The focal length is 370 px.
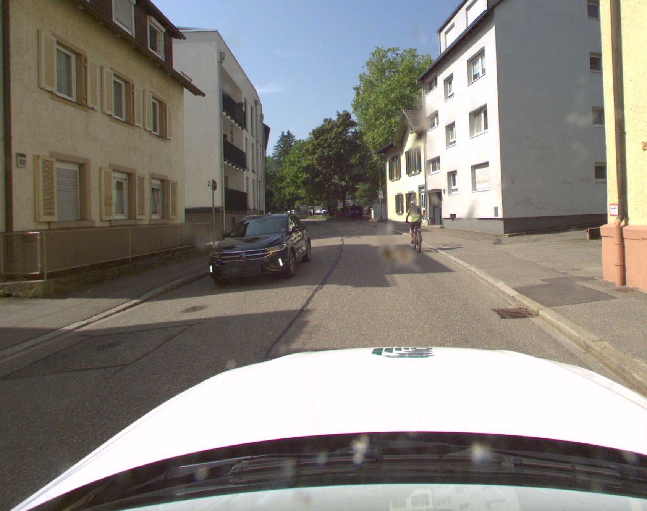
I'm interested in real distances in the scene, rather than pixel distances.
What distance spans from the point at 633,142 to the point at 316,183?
141 ft

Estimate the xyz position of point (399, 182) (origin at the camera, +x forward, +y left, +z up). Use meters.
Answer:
(30.36, -6.59, 6.08)

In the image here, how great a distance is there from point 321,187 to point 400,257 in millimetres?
39787

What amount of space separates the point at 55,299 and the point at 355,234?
1580 cm

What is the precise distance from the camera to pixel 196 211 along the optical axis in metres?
21.5

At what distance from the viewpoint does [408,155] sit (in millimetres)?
27467

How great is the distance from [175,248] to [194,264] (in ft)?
4.76

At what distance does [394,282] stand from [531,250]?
6.07 meters

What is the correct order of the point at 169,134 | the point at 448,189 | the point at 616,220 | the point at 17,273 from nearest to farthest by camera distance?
the point at 616,220 < the point at 17,273 < the point at 169,134 < the point at 448,189

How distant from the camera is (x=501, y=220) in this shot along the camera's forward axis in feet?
52.0

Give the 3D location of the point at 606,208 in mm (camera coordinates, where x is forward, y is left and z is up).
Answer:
(5599, -4942, 754)

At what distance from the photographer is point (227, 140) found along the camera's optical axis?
26194 millimetres

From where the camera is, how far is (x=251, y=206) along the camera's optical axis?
29067 mm

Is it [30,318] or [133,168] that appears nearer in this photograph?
[30,318]

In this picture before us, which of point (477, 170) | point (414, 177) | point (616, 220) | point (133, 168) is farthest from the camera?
point (414, 177)

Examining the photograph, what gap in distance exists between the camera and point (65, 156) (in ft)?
33.2

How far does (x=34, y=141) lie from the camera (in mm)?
9235

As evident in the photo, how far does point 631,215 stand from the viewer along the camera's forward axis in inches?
198

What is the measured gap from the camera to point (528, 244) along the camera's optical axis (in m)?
12.5

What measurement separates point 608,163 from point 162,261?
12053 millimetres

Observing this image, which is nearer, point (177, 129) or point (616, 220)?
point (616, 220)

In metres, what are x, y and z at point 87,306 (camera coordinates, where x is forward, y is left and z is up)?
(7.86, 4.10, -0.83)

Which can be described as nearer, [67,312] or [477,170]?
[67,312]
